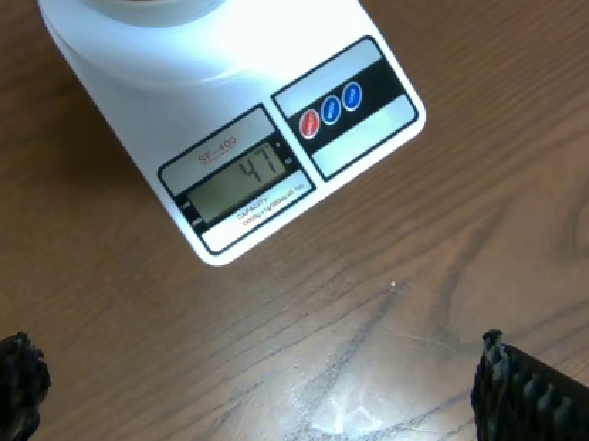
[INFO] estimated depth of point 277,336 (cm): 26.0
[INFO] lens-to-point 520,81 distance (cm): 29.1
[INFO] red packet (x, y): can't see any red packet
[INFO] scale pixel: 358,108
